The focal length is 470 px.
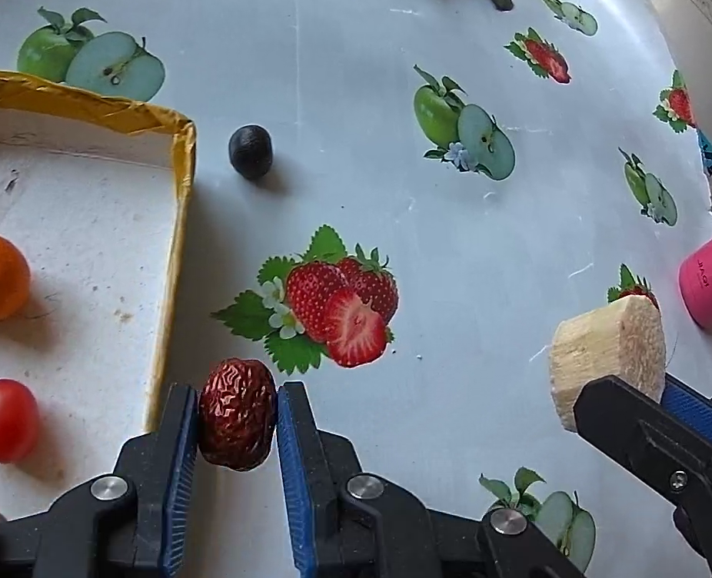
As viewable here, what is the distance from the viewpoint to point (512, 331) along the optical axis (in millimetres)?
271

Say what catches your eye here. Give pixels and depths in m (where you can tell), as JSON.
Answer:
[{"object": "yellow-rimmed white tray", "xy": [174, 233]}, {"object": "wrinkled red date", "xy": [237, 415], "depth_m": 0.111}]

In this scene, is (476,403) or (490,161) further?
(490,161)

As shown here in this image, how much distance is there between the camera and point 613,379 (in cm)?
11.7

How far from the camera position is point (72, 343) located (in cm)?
17.0

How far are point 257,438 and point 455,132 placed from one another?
266 millimetres

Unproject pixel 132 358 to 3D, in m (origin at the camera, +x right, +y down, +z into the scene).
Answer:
(-0.091, 0.030, 0.178)

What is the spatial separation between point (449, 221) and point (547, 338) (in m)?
0.095

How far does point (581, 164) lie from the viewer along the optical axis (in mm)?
374

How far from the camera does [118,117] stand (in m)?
0.190

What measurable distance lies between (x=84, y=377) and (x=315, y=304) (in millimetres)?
112

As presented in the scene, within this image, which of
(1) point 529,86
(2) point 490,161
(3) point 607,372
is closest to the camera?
(3) point 607,372

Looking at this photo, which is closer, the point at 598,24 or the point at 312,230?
the point at 312,230

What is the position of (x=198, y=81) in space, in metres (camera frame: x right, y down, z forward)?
(-0.085, -0.120, 0.242)

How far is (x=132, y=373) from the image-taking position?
0.578 feet

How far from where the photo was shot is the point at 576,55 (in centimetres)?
45.5

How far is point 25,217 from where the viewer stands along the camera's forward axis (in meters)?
0.179

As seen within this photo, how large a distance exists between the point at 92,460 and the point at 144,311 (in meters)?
0.068
